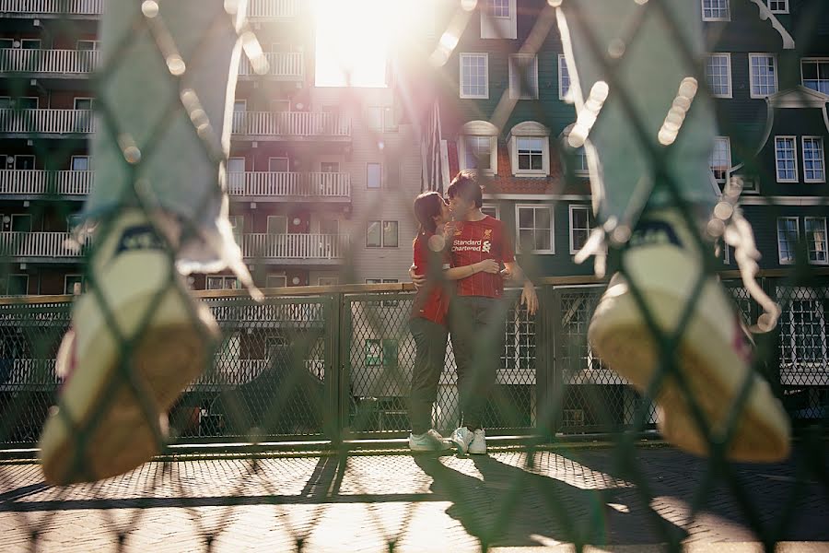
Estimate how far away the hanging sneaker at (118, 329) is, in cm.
88.9
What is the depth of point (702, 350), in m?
0.85
